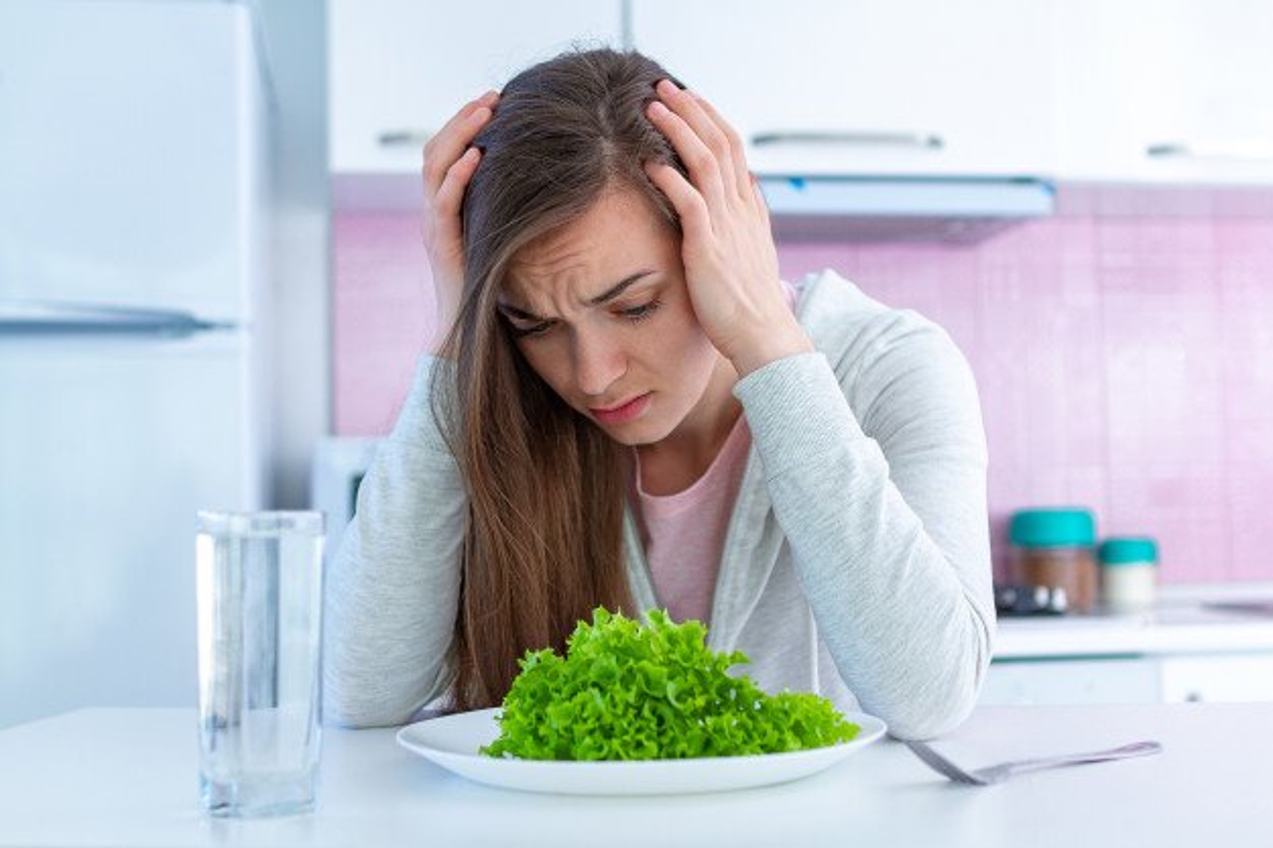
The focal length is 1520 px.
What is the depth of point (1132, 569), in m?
2.81
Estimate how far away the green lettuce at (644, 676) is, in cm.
85.1
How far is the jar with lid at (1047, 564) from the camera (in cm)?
281.6
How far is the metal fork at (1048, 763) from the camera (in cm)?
87.9
